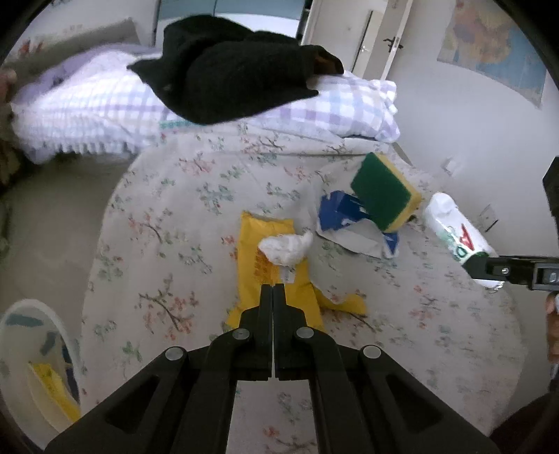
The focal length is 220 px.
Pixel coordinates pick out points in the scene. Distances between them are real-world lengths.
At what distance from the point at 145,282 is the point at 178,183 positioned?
134 millimetres

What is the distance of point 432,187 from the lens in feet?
1.250

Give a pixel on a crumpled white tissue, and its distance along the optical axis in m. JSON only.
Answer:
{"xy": [285, 247], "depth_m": 0.165}

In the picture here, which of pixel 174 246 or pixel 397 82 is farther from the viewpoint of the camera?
pixel 397 82

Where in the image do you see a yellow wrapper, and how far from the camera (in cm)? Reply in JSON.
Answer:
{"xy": [271, 269], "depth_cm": 17.3}

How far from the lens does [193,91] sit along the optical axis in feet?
0.916

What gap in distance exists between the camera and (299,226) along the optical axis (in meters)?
0.231

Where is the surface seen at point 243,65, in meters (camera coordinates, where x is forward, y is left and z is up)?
(0.252, 0.047, 0.263)

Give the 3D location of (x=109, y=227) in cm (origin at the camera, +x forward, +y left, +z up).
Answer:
(18.8, 18.2, 0.9)

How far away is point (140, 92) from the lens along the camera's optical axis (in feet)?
1.013

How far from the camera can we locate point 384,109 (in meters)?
0.281

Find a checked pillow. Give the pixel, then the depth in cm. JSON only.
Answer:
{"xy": [335, 108], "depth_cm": 27.5}

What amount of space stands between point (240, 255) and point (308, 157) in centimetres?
20.6

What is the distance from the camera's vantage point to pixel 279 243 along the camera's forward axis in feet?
0.548

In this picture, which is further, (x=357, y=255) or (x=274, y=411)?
(x=357, y=255)

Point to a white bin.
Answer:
(38, 360)

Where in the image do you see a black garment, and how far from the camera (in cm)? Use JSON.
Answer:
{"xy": [227, 80], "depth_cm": 26.3}

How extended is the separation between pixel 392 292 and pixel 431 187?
0.338 meters

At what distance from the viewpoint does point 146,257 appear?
174 millimetres

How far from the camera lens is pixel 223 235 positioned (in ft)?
0.673

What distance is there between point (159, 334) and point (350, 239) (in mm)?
212
